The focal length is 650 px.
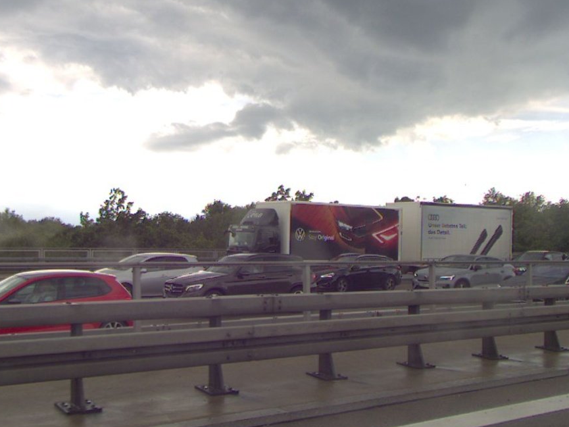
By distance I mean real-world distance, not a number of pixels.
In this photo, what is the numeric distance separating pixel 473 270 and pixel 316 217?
821 centimetres

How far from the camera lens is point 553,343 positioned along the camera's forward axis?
8.93 m

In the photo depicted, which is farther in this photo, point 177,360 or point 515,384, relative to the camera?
point 515,384

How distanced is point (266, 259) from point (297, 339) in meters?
2.09

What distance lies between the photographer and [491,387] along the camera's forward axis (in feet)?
21.9

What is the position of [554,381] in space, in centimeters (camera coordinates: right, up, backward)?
(264, -161, -679)

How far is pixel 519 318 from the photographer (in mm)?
8290

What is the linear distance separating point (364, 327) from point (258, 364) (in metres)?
1.13

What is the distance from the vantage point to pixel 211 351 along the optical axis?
18.0 feet

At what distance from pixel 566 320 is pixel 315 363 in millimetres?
4010

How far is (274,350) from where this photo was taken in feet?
19.0

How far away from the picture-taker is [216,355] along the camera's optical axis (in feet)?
18.0

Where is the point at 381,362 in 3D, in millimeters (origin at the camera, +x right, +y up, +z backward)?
(1024, -1553, -7185)

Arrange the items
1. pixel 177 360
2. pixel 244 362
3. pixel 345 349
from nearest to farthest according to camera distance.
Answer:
pixel 177 360, pixel 244 362, pixel 345 349

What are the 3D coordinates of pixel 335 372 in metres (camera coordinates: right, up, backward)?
(0.49, -1.53, -6.53)

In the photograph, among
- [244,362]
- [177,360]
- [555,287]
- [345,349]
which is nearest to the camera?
[177,360]

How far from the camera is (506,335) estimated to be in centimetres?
918

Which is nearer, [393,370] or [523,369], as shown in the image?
[393,370]

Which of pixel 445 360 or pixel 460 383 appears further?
pixel 445 360

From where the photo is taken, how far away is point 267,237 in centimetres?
2847

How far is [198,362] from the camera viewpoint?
579cm

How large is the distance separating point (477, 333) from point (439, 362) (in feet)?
4.13

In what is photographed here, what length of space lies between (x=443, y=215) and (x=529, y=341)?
90.4ft
